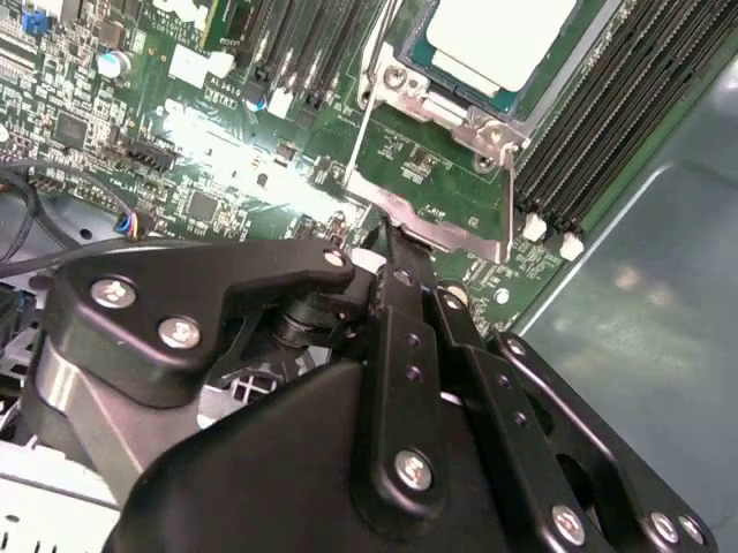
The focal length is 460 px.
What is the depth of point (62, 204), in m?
0.213
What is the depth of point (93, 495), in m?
0.175
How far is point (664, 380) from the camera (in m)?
0.151
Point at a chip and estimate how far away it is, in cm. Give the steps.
Pixel: (70, 131)
Edge pixels: (55, 126), (85, 134)
Apparent size = √((85 - 55)² + (134 - 126)²) = 31 px
Real size ≈ 1.2 cm
Depth = focal length · real size / apparent size = 460 · 1.2 / 31 = 17.8 cm
